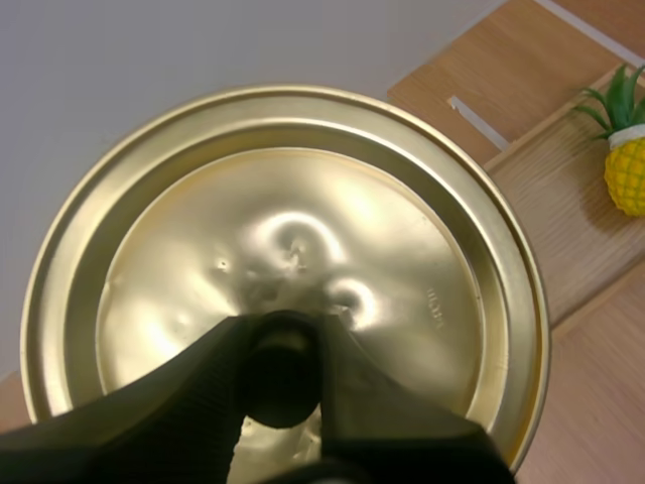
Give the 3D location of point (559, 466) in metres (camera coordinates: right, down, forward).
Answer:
(0.187, 0.183, 0.315)

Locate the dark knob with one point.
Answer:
[277, 378]

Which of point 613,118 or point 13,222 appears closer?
point 613,118

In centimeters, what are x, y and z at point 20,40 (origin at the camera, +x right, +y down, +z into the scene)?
(-43.8, -28.4, 55.2)

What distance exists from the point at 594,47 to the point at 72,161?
603 mm

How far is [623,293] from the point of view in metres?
0.34

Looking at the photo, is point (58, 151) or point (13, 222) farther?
point (58, 151)

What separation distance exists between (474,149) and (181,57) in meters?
0.37

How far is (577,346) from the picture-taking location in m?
0.34

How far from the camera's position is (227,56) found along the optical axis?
456 mm

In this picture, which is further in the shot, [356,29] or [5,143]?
[5,143]

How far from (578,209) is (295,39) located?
0.34 meters

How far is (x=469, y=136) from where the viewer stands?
41.8cm

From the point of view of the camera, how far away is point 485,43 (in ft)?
1.47

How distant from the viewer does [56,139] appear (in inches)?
18.73

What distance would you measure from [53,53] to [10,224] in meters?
0.27

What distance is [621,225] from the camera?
35.3 cm

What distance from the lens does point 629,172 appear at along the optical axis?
0.32 metres
